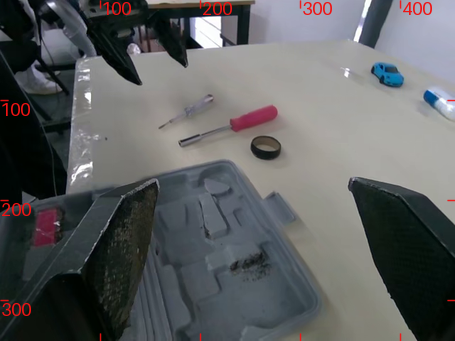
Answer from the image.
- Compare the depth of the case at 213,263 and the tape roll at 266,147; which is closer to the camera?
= case
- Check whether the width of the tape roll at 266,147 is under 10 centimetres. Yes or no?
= yes
